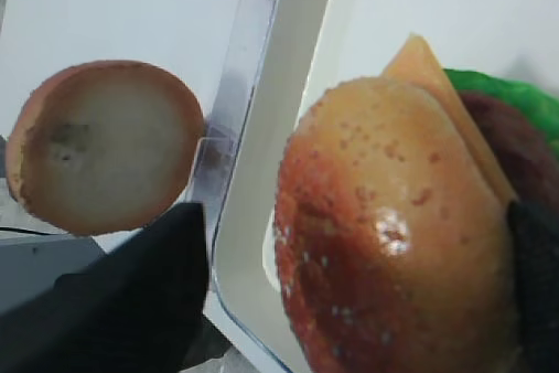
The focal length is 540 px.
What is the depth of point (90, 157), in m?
0.268
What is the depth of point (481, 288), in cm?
10.3
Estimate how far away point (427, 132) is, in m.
0.112
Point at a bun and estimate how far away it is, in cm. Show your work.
Position in the image: (104, 139)
Opposite edges: (66, 230), (141, 63)
Apparent size = sqrt((141 - 66)^2 + (230 - 63)^2) = 183 px
Real size: about 9.1 cm
Distance = focal length * real size / apparent size = 540 * 9.1 / 183 = 26.9 cm
